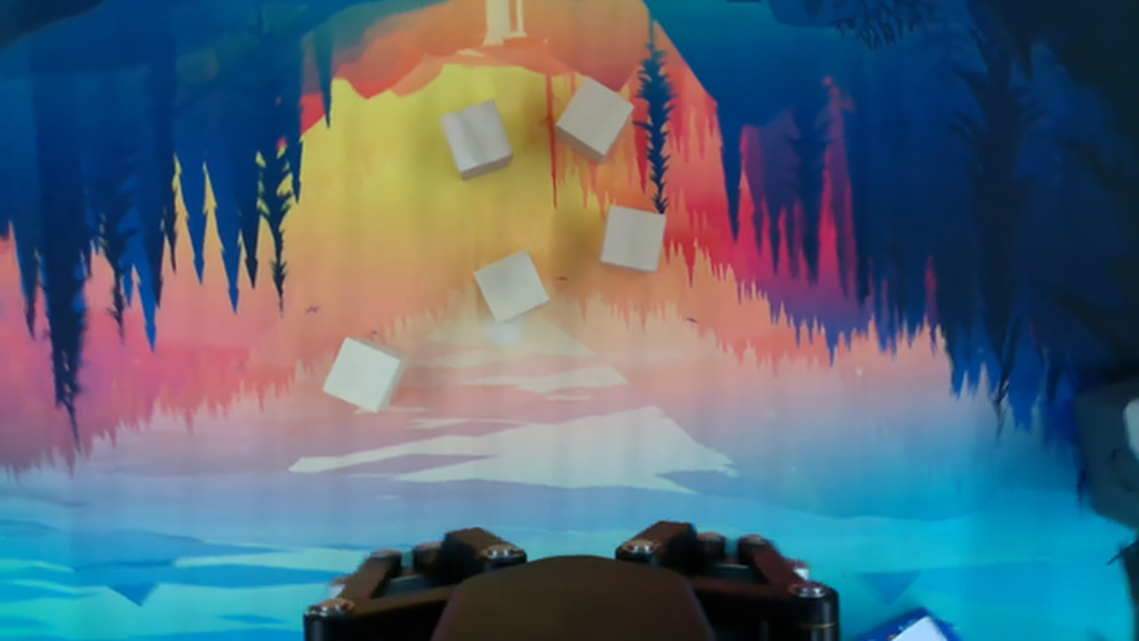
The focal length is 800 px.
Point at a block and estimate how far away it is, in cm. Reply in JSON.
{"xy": [598, 113], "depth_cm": 41.8}
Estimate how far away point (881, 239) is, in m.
0.46
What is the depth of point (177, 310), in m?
0.44
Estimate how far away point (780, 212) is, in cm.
45.3
